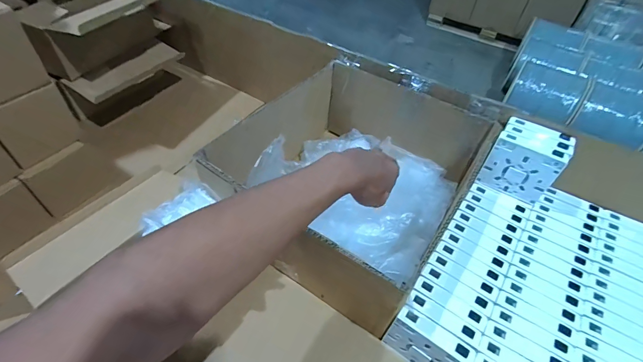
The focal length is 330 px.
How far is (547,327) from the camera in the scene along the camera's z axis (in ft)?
1.220

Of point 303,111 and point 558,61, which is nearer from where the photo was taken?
point 303,111

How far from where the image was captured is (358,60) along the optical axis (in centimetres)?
57.7

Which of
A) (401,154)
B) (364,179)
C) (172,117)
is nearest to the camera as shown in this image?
(364,179)

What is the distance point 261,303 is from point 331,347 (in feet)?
0.357

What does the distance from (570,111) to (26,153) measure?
7.226ft

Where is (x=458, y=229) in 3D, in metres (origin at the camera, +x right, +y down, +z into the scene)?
(0.186, 0.066, 0.455)

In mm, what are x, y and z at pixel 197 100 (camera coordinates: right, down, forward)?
(-305, -197, 819)

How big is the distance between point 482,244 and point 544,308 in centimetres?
9.5

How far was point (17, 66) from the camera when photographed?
0.405m

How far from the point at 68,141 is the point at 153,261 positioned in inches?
16.15

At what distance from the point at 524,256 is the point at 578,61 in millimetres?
2145

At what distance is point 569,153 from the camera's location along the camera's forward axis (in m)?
0.432

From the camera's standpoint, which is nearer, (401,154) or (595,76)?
(401,154)

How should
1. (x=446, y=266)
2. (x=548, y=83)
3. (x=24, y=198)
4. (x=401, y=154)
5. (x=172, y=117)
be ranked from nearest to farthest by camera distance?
(x=446, y=266)
(x=24, y=198)
(x=401, y=154)
(x=172, y=117)
(x=548, y=83)

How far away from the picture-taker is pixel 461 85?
229.8 centimetres

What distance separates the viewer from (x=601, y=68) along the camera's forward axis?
1.933m

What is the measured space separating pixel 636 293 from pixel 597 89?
1.797m

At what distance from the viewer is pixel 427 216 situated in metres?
0.511

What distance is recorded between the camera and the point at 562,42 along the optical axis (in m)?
2.113

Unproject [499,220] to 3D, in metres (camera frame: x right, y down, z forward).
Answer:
(0.249, 0.056, 0.467)

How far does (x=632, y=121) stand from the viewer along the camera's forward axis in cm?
161.9

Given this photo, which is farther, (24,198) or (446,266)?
(24,198)
